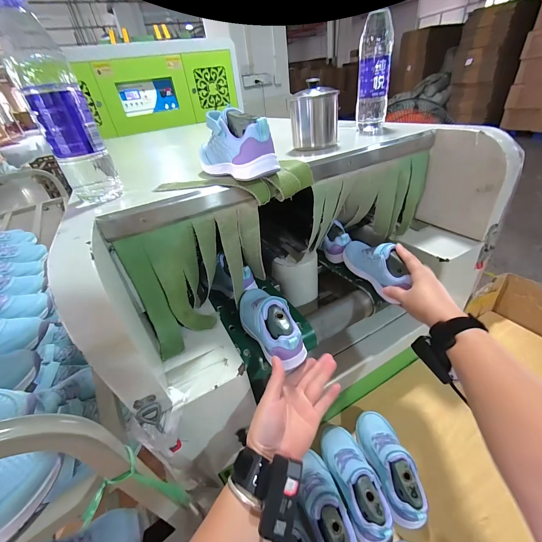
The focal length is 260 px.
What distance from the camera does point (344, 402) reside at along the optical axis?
0.585 metres

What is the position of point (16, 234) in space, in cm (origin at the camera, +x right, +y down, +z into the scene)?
(-63.7, -9.2, 65.5)

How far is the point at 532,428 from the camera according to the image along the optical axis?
0.241m

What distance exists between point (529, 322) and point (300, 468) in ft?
2.507

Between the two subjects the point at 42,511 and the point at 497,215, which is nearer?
the point at 42,511

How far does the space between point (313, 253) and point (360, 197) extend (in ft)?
0.501

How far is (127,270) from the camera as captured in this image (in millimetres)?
364

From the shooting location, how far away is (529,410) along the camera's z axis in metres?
0.249

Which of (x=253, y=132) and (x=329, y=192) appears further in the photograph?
(x=329, y=192)

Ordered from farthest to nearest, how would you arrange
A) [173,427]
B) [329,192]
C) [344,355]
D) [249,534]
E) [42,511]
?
[344,355] > [329,192] > [173,427] > [249,534] > [42,511]

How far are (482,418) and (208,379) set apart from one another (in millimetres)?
322

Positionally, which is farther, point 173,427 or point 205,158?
point 205,158

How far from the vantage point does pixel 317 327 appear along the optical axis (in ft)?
1.574

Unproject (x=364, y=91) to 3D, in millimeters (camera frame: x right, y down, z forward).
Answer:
(201, -388, 564)

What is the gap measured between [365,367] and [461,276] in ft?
0.986

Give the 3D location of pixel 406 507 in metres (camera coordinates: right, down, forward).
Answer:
(0.208, 0.363, 0.401)

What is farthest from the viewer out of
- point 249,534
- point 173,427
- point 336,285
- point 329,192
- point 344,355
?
point 336,285

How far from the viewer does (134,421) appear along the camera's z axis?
1.002 ft

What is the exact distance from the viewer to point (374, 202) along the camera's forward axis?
574 millimetres

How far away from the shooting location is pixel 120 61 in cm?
134.5

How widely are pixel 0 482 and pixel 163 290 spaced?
0.765 ft

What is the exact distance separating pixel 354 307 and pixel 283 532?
0.350 metres

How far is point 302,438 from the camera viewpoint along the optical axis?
1.093ft
